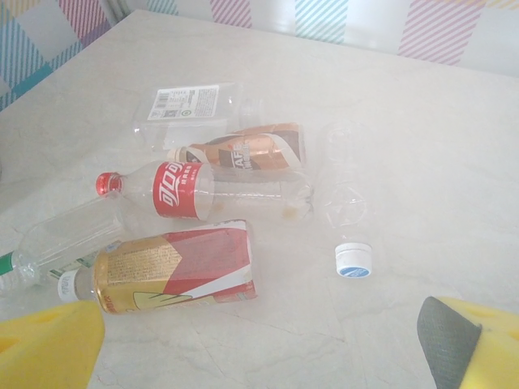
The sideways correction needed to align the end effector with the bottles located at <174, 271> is 6.9 cm to the left.
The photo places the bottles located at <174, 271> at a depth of 26.3 cm.
